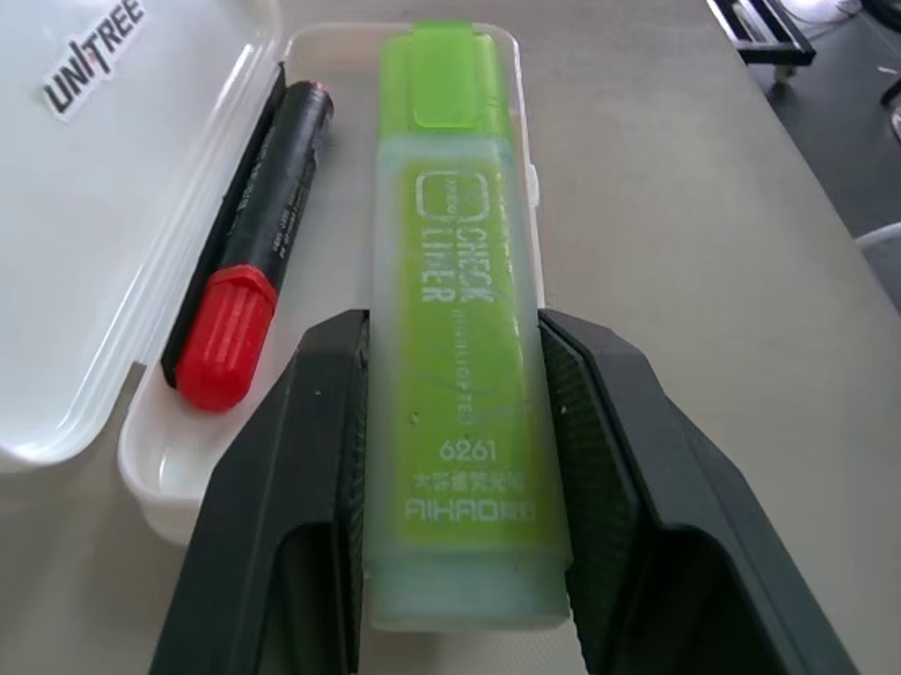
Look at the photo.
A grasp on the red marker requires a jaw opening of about 1.7 centimeters.
